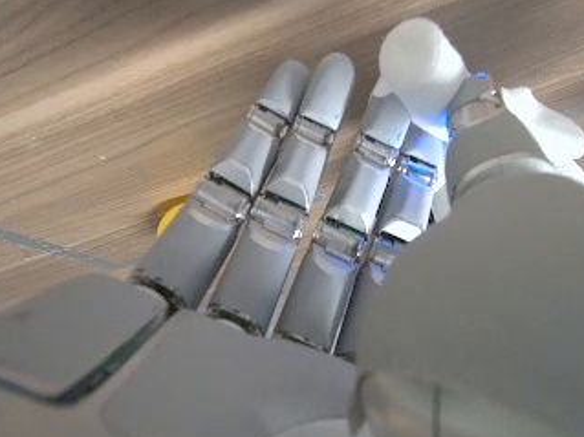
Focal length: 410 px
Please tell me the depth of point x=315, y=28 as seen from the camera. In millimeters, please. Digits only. 241
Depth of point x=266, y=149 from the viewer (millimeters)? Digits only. 116
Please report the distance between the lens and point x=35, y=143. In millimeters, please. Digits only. 281
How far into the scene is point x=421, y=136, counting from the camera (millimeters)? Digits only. 125
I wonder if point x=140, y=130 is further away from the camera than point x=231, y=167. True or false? true
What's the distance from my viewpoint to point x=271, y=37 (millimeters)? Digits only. 241
